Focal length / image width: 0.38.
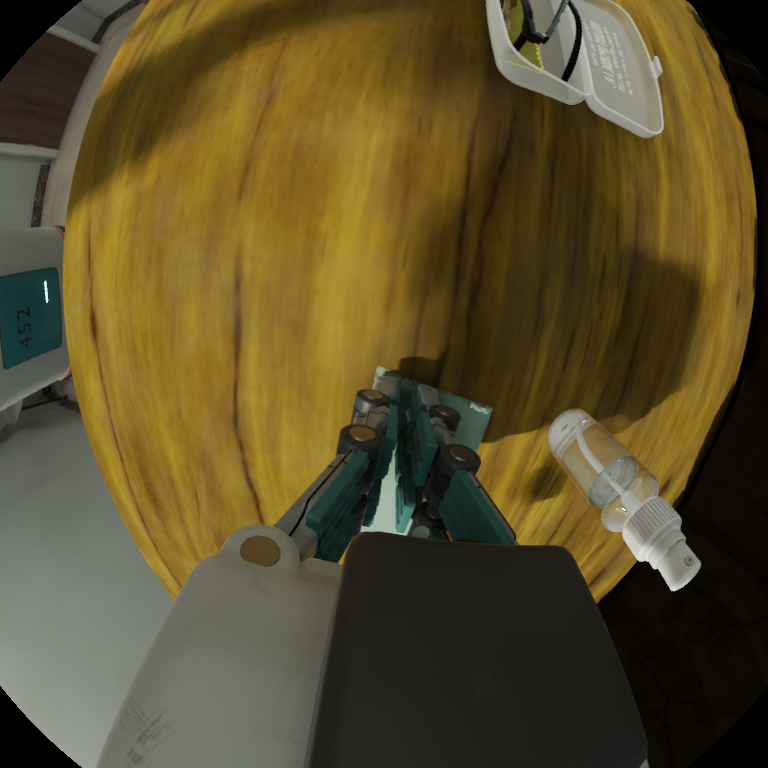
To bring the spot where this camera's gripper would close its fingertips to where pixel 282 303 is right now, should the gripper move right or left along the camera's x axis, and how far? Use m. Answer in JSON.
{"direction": "left", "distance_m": 0.060}

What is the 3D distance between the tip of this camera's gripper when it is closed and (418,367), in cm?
3.8

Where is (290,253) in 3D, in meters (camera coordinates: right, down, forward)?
(-0.048, -0.067, 0.137)

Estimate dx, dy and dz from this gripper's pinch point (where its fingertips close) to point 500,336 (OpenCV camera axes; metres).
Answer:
(0.056, -0.052, 0.000)

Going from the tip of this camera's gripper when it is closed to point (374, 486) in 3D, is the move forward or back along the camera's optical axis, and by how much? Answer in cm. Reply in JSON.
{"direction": "back", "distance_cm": 3.3}

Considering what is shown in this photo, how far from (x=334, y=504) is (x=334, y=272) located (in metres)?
0.113

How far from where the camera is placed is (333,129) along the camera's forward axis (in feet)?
0.366

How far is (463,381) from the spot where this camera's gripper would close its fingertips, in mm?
47

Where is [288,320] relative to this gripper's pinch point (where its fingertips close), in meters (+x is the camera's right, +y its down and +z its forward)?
(-0.058, -0.060, 0.002)

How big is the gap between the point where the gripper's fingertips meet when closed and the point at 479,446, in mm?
58

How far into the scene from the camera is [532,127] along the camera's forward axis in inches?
4.08

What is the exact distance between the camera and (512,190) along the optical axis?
0.392 feet

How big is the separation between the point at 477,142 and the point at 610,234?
3.67 inches

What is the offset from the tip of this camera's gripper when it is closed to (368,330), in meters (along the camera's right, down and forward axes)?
(-0.015, -0.054, 0.002)

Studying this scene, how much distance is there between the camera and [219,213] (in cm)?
12.8

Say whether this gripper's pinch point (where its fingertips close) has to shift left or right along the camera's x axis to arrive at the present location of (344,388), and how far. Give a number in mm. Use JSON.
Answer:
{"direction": "left", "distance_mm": 28}

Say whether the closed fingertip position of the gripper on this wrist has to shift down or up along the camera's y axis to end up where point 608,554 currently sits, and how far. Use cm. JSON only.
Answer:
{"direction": "down", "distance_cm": 16.1}

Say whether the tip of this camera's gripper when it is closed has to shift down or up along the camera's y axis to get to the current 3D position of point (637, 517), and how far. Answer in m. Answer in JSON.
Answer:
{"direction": "down", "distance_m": 0.029}

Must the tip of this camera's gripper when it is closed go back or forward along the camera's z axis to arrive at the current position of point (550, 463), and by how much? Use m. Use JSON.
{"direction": "forward", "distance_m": 0.027}

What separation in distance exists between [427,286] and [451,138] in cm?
8.4
